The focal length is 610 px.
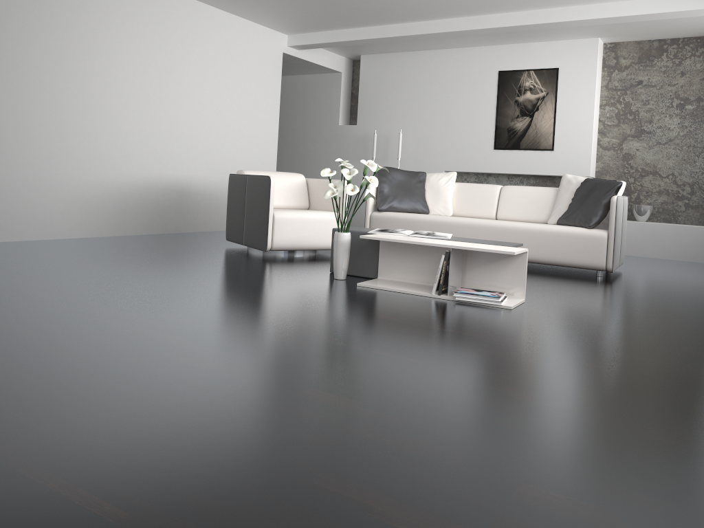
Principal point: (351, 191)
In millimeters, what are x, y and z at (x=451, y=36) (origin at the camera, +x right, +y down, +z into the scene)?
(1126, -1751, 6859)

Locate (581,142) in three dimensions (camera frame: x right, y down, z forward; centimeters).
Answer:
(272, -58, 715)

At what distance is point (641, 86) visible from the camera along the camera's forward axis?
279 inches

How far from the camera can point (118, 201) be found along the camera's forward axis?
19.1 ft

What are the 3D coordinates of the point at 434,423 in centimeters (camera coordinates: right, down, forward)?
(23, 63, 165)

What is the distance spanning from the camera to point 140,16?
5903 mm

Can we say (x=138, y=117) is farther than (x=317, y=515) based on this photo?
Yes

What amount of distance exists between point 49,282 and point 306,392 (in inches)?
84.0

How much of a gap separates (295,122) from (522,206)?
464 cm

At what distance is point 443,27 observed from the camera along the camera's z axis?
668 centimetres

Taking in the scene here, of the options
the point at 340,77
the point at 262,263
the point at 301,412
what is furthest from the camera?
the point at 340,77

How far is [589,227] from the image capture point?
4.86 meters

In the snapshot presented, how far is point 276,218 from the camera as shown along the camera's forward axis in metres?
4.85

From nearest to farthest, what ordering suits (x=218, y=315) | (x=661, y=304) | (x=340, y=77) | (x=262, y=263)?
(x=218, y=315)
(x=661, y=304)
(x=262, y=263)
(x=340, y=77)

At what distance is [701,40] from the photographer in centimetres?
676

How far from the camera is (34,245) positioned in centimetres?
482

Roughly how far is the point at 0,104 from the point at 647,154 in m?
6.62

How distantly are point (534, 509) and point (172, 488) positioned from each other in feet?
2.42

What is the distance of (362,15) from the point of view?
6710 mm

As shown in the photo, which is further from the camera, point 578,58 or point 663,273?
point 578,58

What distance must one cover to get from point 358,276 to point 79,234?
2846 millimetres

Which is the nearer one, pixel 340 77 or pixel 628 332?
pixel 628 332

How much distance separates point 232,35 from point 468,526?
6.52 m
